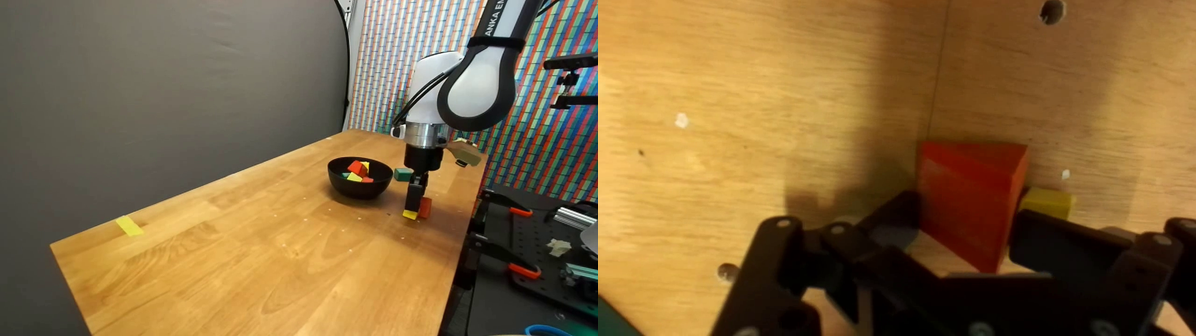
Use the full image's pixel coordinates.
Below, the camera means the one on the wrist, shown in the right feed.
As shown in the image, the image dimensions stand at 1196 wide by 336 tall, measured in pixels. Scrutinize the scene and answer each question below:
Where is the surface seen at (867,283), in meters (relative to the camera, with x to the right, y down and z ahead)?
(-0.009, 0.032, 0.098)

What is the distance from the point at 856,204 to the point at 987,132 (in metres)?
0.06

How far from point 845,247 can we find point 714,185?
69 mm

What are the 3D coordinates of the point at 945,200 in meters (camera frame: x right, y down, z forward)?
(0.018, 0.012, 0.135)

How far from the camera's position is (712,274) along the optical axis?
0.15 meters

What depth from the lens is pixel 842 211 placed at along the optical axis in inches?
5.91

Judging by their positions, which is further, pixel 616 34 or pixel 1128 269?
pixel 616 34

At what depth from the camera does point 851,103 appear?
13.7cm

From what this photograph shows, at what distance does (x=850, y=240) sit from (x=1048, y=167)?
94 millimetres

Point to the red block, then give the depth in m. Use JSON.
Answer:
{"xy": [962, 209], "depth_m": 0.130}

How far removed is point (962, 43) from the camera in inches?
5.28

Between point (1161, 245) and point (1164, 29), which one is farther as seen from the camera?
point (1164, 29)

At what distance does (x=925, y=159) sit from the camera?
0.14 m

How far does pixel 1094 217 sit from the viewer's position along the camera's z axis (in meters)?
0.16

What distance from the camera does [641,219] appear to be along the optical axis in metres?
0.14

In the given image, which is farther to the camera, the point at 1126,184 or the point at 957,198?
the point at 1126,184

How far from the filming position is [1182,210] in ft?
0.54

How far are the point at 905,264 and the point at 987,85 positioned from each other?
0.276 ft
